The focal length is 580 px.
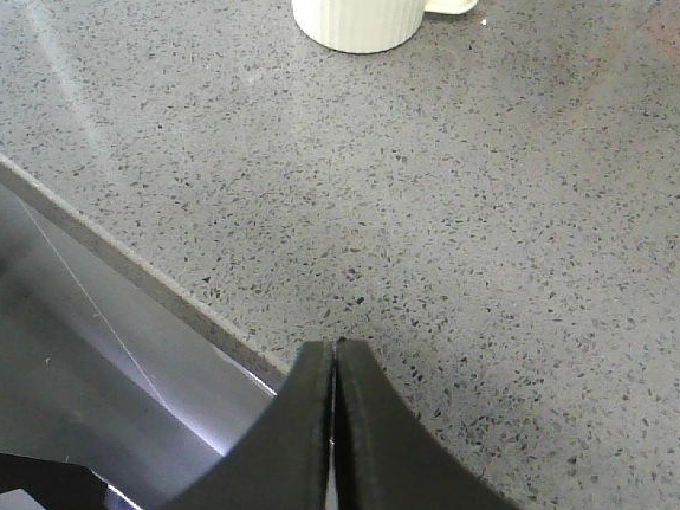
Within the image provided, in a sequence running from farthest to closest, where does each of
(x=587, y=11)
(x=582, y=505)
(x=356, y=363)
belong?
(x=587, y=11), (x=582, y=505), (x=356, y=363)

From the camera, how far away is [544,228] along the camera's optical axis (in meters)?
0.267

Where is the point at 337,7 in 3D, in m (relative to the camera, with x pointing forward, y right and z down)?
(0.296, -0.001, -0.126)

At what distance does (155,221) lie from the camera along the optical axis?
0.850ft

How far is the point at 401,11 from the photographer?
303 mm

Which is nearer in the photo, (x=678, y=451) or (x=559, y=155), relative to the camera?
(x=678, y=451)

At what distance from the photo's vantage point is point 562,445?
8.58 inches

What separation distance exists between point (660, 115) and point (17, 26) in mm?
351

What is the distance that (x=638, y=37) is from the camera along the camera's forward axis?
34.0 cm

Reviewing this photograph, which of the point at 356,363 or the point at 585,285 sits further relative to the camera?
the point at 585,285

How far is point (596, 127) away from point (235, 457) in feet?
0.932

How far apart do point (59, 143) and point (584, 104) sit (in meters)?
0.267

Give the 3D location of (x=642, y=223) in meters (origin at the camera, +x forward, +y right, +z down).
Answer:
(0.271, 0.139, -0.015)

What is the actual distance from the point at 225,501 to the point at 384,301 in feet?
0.596

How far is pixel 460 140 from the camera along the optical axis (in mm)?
293

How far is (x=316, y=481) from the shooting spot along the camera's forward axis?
0.233ft

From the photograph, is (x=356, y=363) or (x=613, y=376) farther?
(x=613, y=376)

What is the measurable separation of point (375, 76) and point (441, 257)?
0.116 metres

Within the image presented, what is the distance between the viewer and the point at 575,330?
9.48 inches

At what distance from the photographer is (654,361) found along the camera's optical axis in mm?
236

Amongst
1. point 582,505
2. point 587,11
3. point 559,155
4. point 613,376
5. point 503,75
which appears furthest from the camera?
point 587,11

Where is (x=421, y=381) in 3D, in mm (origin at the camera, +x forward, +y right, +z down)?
(227, 31, 49)

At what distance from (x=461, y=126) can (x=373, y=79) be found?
0.054 m
